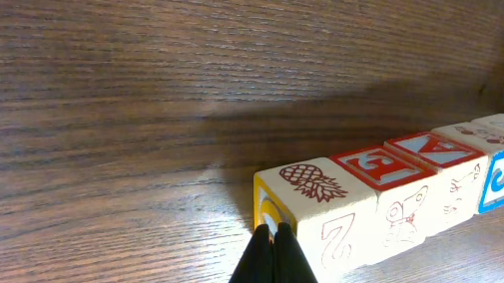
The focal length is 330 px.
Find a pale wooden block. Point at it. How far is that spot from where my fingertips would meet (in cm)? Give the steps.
Where the fingertips would meet: pixel (273, 240), depth ≈ 9.5 cm
Pale wooden block: pixel (458, 160), depth ≈ 12.3 cm
Ahead = object depth − fingertip depth = 12.3 − 9.5 = 2.8 cm
Right of the fingertips ≈ 7.0 cm
Down from the fingertips ≈ -2.0 cm
Total distance = √(ahead² + right² + down²) = √(2.8² + 7.0² + (-2.0)²) = 7.8 cm
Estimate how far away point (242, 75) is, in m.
0.10
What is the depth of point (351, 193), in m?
0.10
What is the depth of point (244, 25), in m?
0.10
